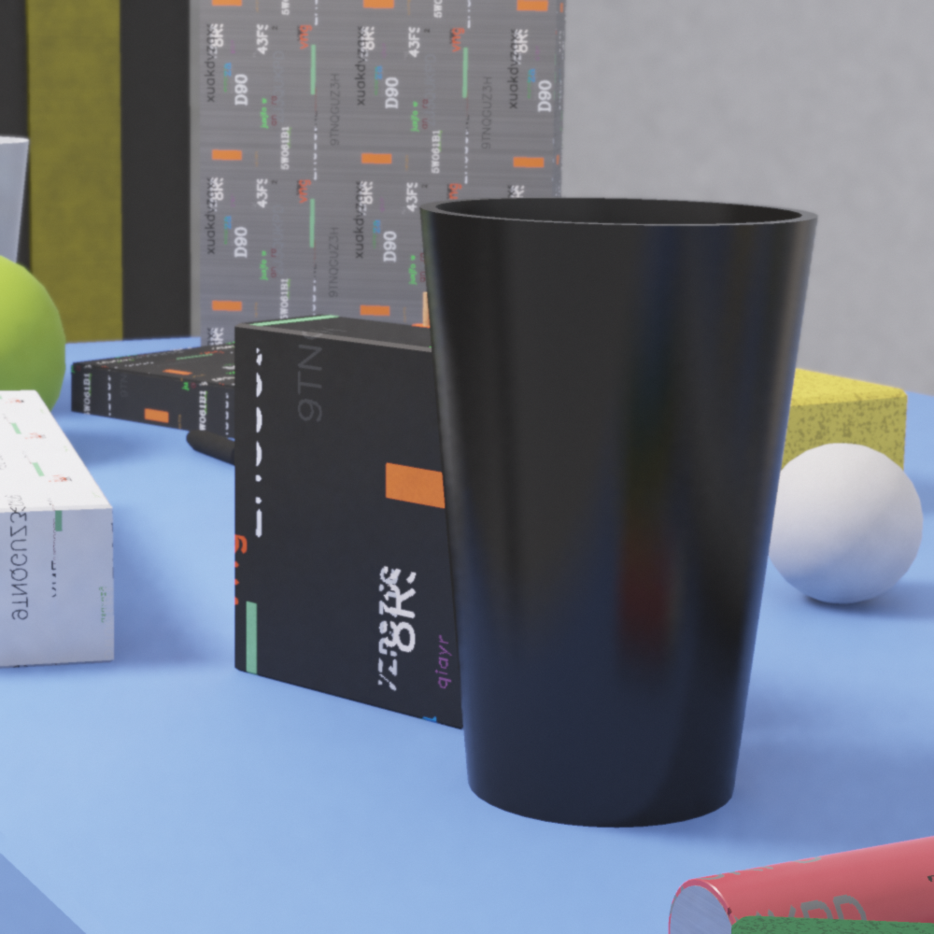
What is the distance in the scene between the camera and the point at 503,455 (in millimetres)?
418

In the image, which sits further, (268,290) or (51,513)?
(268,290)

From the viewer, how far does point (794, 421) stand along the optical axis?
2.322ft

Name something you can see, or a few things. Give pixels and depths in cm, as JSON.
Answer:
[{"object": "plug", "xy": [212, 445], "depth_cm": 80.0}, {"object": "box", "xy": [343, 515], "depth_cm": 50.4}]

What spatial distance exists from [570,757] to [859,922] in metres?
0.123

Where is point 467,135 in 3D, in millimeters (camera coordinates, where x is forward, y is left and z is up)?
(1034, 0, 151)

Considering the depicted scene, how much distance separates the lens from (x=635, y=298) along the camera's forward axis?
40.2 cm

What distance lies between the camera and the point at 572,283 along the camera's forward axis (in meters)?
0.403

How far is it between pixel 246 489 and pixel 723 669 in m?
0.139

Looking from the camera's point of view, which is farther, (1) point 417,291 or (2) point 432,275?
(1) point 417,291

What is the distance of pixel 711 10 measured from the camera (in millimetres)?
3447

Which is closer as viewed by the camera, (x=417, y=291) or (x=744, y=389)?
(x=744, y=389)

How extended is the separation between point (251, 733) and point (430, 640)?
4.3 centimetres

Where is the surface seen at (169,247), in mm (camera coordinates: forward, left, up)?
(4138, 542, 399)

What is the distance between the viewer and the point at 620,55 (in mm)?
3557

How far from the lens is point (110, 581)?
535mm

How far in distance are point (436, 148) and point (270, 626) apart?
21.48 inches

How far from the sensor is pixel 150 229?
409.5 centimetres
